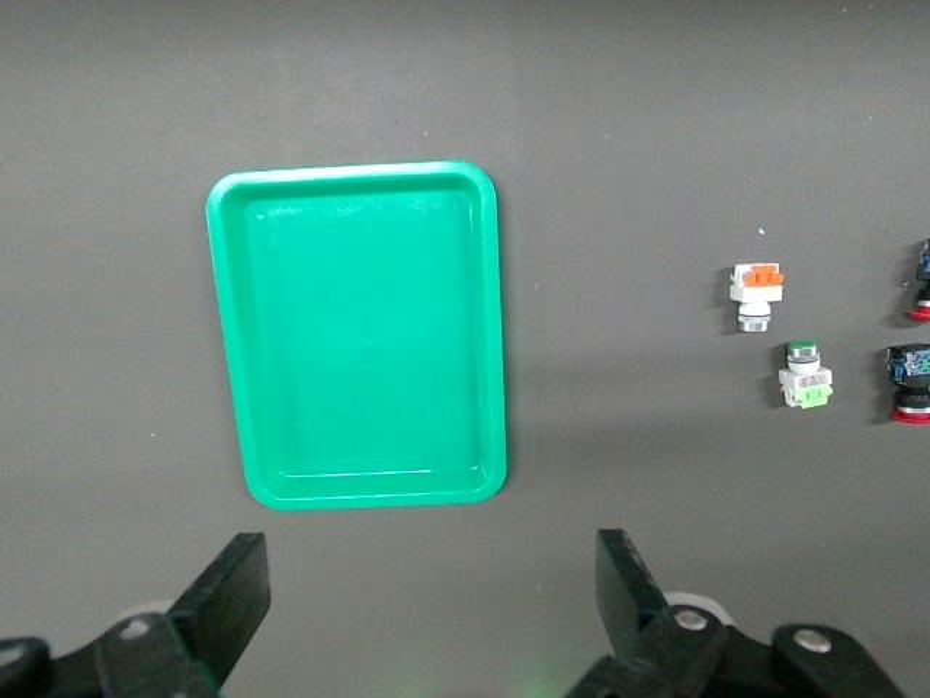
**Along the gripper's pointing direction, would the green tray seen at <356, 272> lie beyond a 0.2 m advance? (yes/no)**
yes

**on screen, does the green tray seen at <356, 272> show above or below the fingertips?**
above

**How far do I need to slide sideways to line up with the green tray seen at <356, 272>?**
left 0.100 m

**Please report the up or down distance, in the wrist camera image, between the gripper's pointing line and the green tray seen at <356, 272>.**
up 0.108 m

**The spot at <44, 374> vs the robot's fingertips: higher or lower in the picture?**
higher

